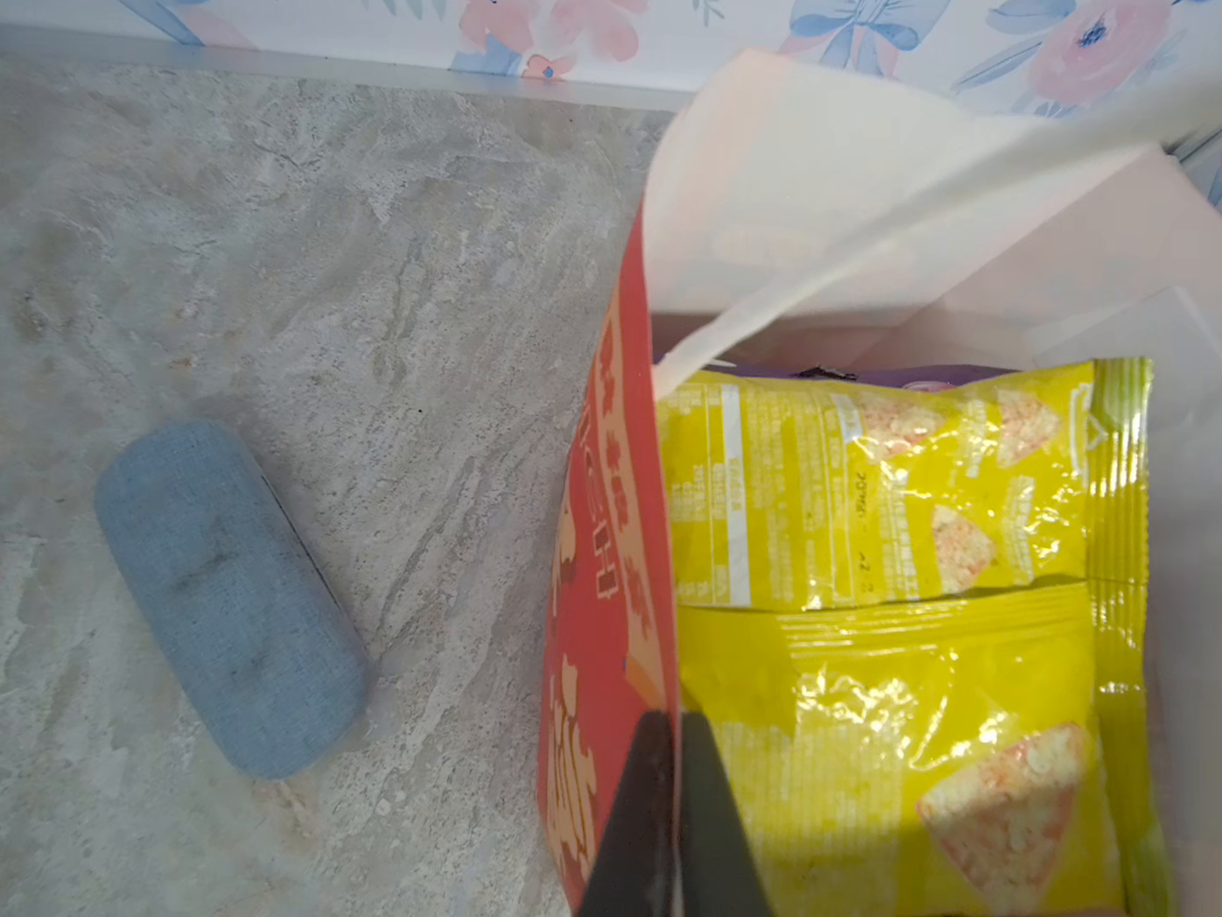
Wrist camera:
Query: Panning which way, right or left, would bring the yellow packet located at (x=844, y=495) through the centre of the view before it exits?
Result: right
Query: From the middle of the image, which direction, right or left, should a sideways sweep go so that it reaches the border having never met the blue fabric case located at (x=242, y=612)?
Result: right
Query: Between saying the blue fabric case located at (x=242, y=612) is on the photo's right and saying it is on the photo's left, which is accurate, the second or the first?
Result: the second
